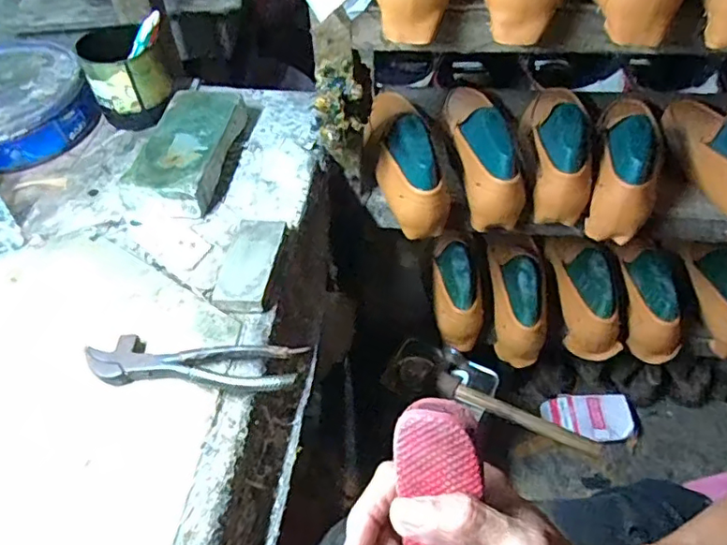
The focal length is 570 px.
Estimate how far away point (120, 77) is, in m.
0.667
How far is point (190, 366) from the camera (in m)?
0.470
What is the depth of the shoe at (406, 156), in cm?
71.5
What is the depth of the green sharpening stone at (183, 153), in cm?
65.9
